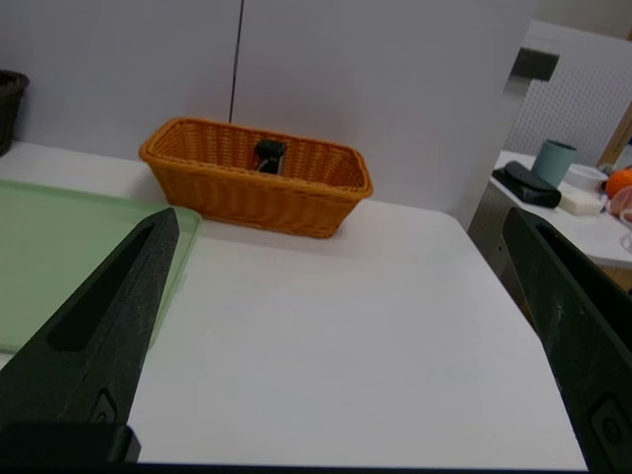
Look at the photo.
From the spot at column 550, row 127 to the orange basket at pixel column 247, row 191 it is 62 inches.
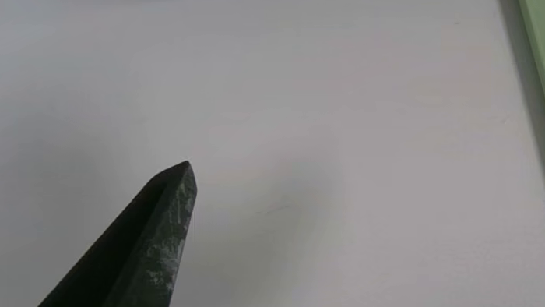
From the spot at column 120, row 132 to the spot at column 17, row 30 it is 3 inches.
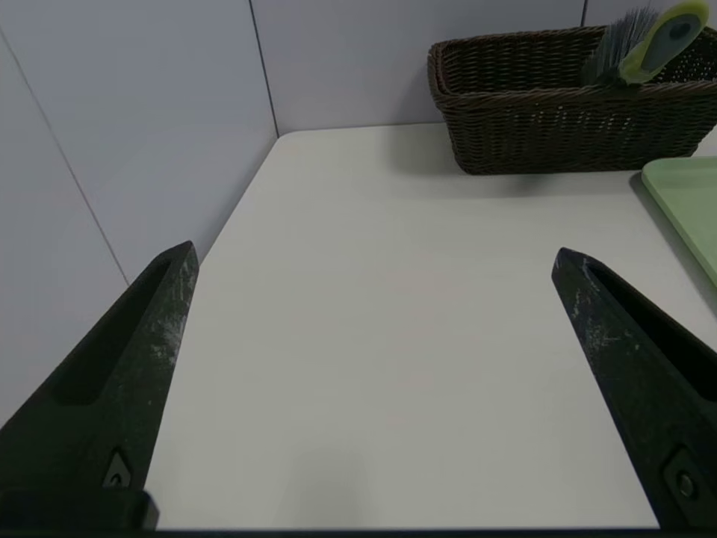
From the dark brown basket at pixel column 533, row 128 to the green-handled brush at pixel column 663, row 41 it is 5 inches.
